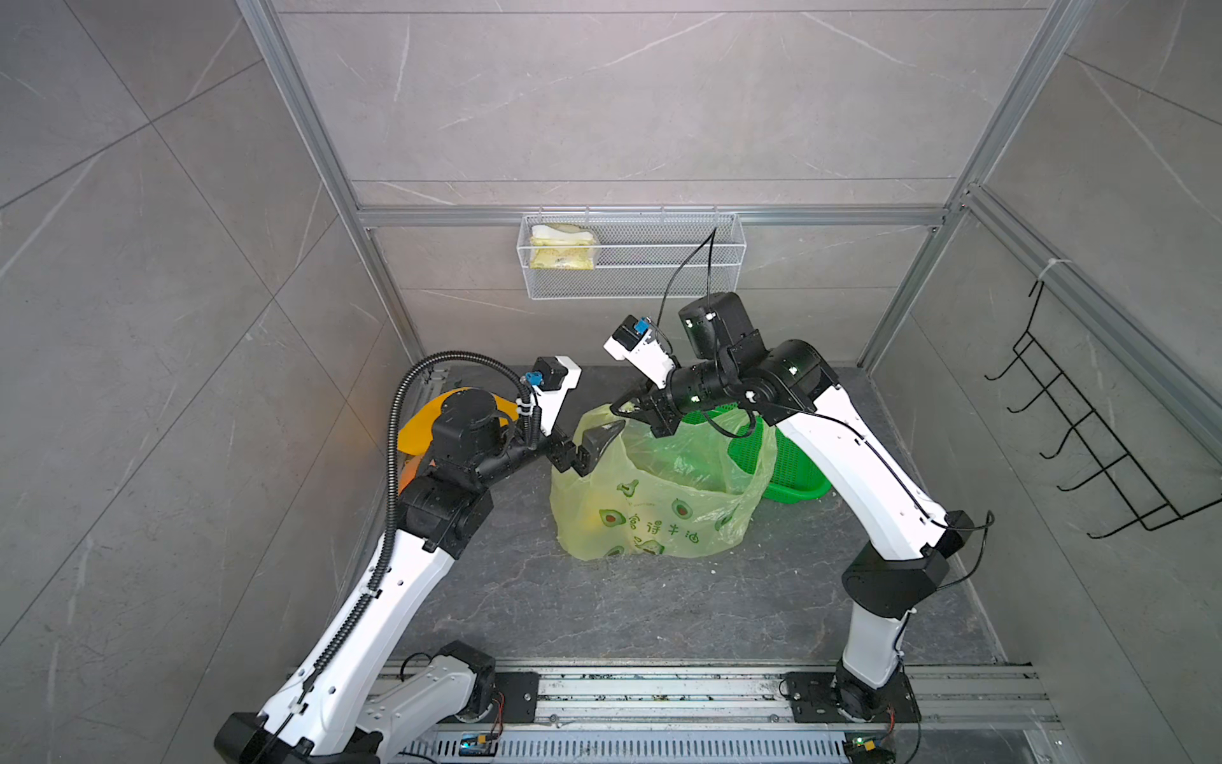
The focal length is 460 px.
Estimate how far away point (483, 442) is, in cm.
49.0
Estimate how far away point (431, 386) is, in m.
1.220
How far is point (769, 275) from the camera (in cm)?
104.6
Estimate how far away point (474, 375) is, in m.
1.223
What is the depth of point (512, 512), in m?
0.973
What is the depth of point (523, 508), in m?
0.976
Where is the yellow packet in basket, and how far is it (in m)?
(550, 251), 0.882 m
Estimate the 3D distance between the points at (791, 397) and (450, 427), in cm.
33.7
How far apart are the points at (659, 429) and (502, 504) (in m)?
0.534
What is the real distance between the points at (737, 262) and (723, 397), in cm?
45.3
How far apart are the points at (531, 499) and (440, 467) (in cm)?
49.8
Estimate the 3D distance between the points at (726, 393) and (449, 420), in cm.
28.8
